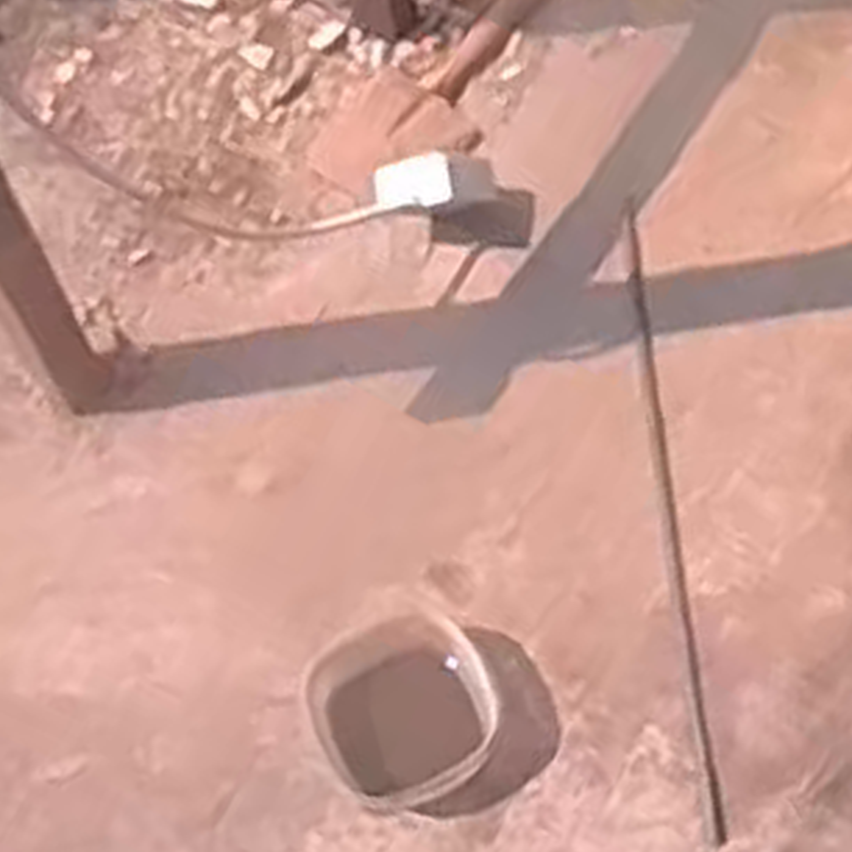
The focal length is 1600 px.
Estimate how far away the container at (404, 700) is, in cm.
142.1
